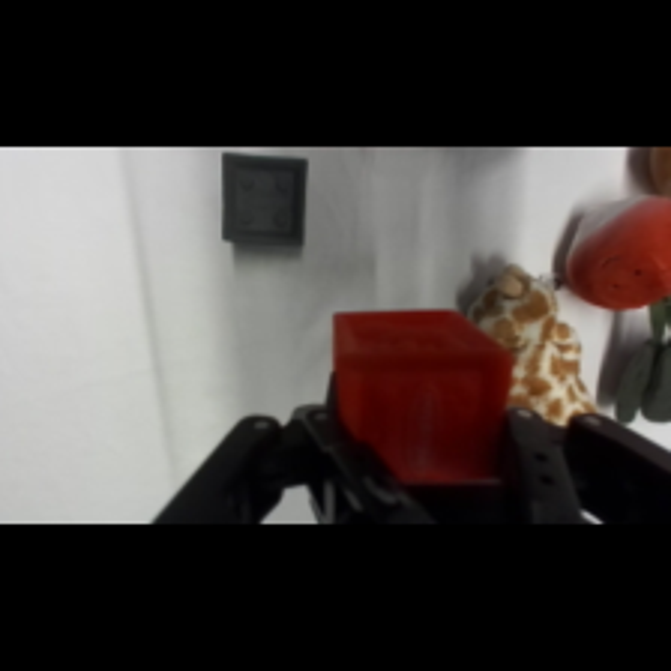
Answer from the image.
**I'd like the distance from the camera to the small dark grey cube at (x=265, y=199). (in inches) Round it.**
Approximately 10in.

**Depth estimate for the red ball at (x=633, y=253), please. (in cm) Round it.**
Maybe 25cm.

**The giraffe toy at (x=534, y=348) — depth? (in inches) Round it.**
Close to 11in.

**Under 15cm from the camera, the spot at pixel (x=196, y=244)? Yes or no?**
no

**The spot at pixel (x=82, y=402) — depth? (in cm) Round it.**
That's 32cm.

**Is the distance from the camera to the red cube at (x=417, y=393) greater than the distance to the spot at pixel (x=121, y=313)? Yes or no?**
no

